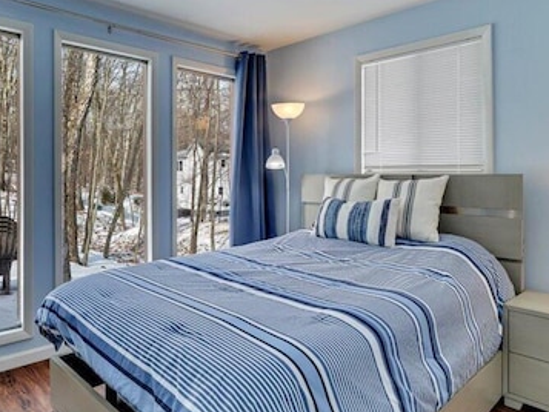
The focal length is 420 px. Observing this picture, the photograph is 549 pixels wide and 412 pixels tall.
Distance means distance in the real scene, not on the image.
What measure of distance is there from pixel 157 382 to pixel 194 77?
9.98ft

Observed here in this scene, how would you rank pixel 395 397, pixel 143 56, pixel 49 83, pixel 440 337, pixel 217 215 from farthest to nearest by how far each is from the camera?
1. pixel 217 215
2. pixel 143 56
3. pixel 49 83
4. pixel 440 337
5. pixel 395 397

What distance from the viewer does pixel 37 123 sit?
2.73 metres

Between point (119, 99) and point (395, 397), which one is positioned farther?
point (119, 99)

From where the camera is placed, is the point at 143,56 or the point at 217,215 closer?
the point at 143,56

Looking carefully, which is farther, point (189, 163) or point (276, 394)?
point (189, 163)

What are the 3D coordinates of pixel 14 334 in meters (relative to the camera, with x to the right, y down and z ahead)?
(-1.75, 0.86, 2.73)

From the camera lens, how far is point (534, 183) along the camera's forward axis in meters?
2.80

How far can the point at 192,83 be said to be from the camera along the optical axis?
148 inches

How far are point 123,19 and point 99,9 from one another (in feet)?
0.67

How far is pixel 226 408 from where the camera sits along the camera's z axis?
115cm

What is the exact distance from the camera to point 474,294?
7.48 feet

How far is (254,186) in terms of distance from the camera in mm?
4055

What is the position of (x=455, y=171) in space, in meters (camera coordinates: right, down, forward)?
(1.30, -0.26, 3.13)

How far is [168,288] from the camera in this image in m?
1.93

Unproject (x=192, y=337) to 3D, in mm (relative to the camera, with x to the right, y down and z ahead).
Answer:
(-283, 442, 1429)

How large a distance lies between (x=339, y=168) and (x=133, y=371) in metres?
2.73

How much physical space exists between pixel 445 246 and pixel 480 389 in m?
0.78

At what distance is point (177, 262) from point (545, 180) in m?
2.34

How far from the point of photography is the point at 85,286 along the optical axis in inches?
78.5

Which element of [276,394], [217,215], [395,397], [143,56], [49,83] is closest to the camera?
[276,394]

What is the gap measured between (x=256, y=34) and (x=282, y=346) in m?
3.18

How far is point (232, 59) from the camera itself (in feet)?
13.1
